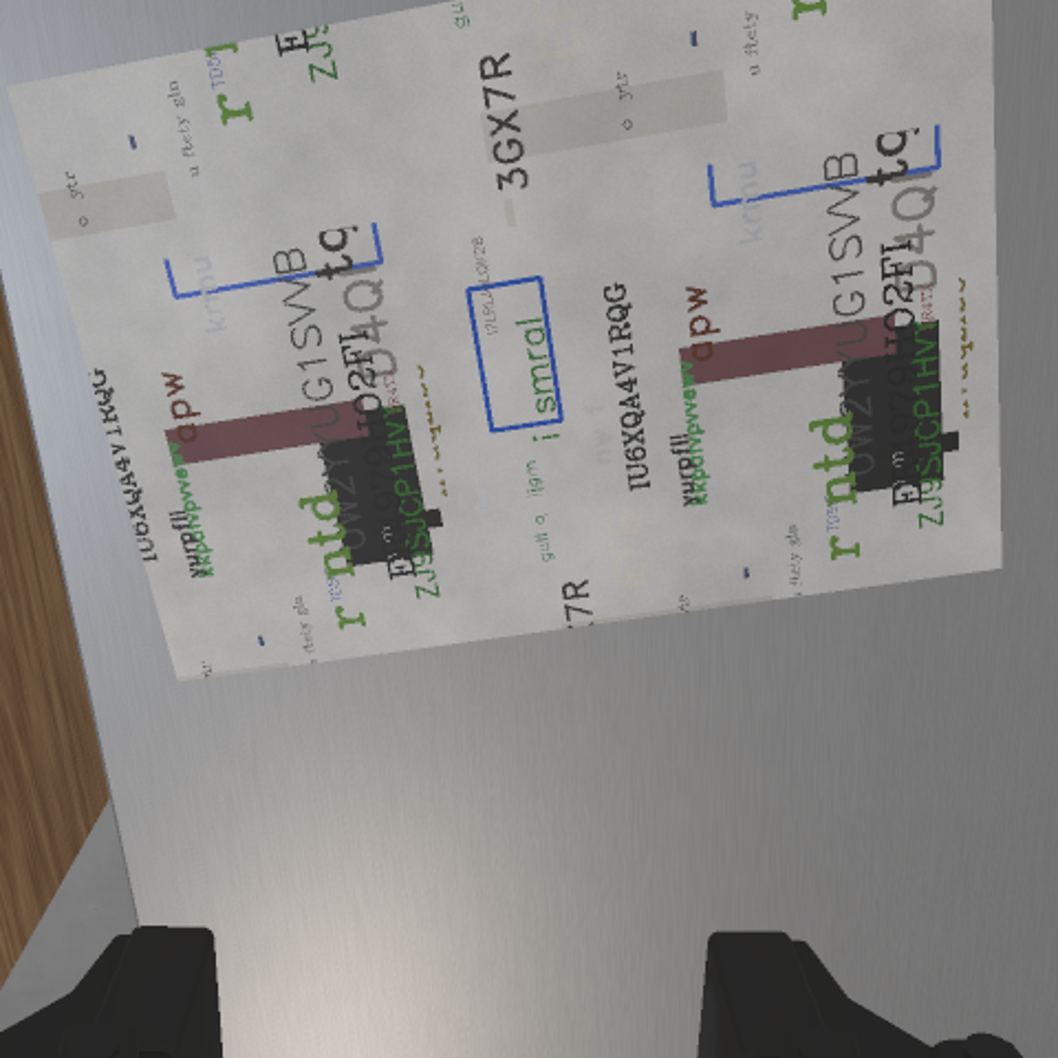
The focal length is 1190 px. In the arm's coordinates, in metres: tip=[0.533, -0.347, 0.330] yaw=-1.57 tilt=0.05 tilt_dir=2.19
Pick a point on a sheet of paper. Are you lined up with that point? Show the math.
Sheet of paper: pixel (534, 314)
Spot straight below the gripper: (500, 376)
Gap right in the image ≈ 0.010 m
Gap up in the image ≈ 0.021 m
Image right, in the arm's axes = (cos(yaw), sin(yaw)) = (cos(-1.57), sin(-1.57)) = (0.001, -1.000)
Image up, in the arm's axes = (-sin(yaw), cos(yaw)) = (1.000, 0.001)
Move = gap right · image right + gap up · image up = 0.010 · (0.001, -1.000) + 0.021 · (1.000, 0.001) = (0.021, -0.010) m
Target = tip + move = (0.533, -0.347) + (0.021, -0.010) = (0.554, -0.357) m
Distance to move = √(0.021² + (-0.010)²) = 0.023 m
Lined up (within 0.02 m)? 0.023 ≥ 0.02, so no
